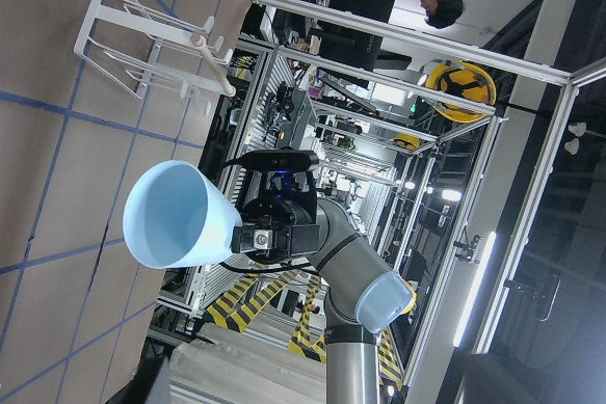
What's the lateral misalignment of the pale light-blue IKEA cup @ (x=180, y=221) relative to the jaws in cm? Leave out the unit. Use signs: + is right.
-9.0

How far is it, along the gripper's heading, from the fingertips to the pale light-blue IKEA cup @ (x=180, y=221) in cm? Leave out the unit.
22.3

